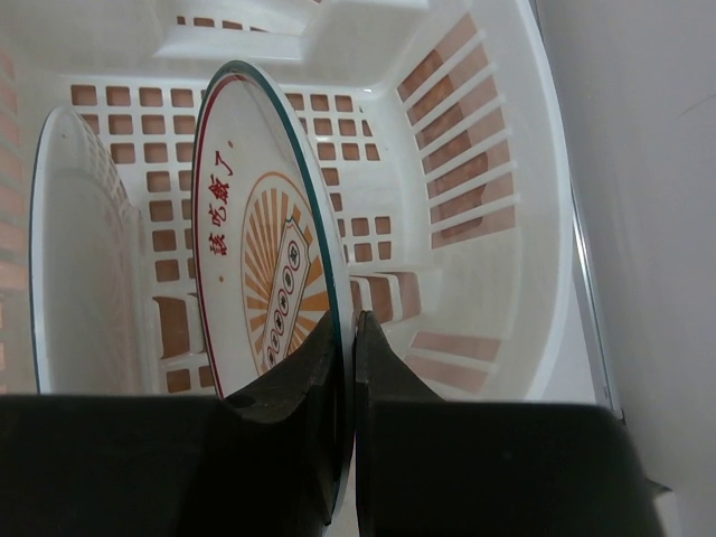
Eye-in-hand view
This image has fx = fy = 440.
Given the point at (x=586, y=356) and the point at (x=469, y=68), the farther one from the lens is the point at (x=586, y=356).
Given the point at (x=680, y=408) and the point at (x=248, y=344), the farther one from the lens is the point at (x=680, y=408).
Given the point at (x=170, y=227) and the point at (x=517, y=86), the farther one from the lens is the point at (x=170, y=227).
In camera coordinates, the point at (x=660, y=156) has a depth of 0.439 meters.
The 3D distance between the point at (x=517, y=86) and the point at (x=469, y=68) comes to 0.045 meters.
The actual distance between the point at (x=586, y=356) and the point at (x=170, y=227) is close to 0.417 meters.
